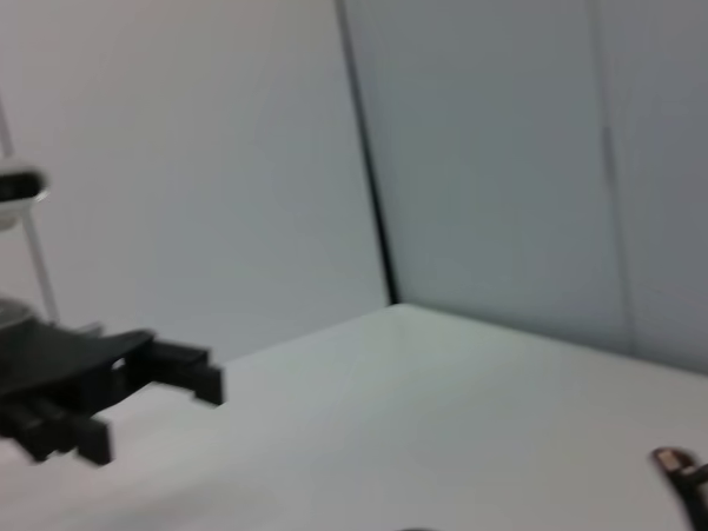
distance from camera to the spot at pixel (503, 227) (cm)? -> Maybe 70.8 cm.
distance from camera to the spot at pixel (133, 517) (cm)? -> Maybe 51.3 cm.
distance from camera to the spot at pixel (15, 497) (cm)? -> Maybe 59.3 cm.
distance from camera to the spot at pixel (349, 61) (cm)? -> Maybe 90.2 cm.
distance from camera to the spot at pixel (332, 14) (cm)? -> Maybe 88.4 cm.
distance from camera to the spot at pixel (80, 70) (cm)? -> Maybe 74.8 cm.
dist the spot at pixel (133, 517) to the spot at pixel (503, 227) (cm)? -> Roughly 42.1 cm.
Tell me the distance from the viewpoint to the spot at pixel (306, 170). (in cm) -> The camera is 89.2 cm from the spot at pixel (306, 170).
